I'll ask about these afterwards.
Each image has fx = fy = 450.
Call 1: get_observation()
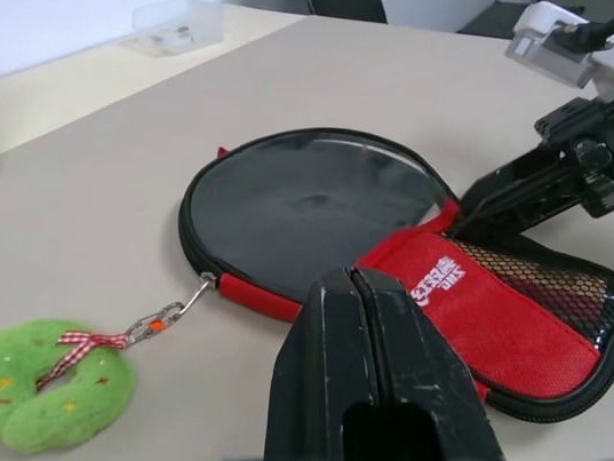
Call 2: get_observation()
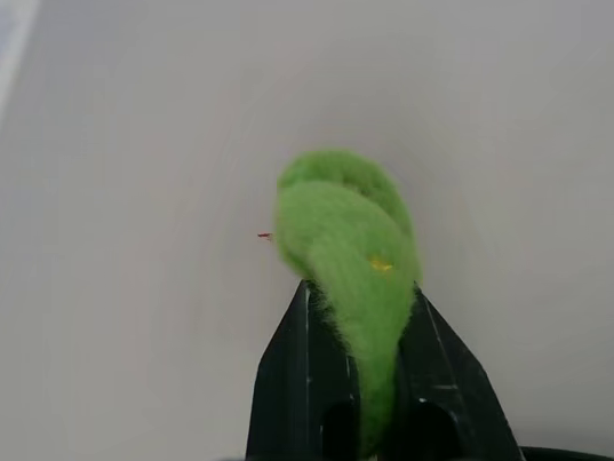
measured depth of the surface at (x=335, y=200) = 3.1 inches.
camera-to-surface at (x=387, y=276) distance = 2.9 inches.
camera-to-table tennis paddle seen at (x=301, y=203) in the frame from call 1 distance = 12.2 inches.
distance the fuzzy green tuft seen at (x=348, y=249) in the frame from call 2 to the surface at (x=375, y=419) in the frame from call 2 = 1.0 inches.
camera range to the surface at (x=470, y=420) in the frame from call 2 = 2.3 inches.
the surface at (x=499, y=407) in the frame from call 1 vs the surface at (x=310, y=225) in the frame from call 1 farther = The surface at (x=310, y=225) in the frame from call 1.
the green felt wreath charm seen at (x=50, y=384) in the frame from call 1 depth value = 8.3 inches.
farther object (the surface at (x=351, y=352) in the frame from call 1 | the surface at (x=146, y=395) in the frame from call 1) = The surface at (x=146, y=395) in the frame from call 1.
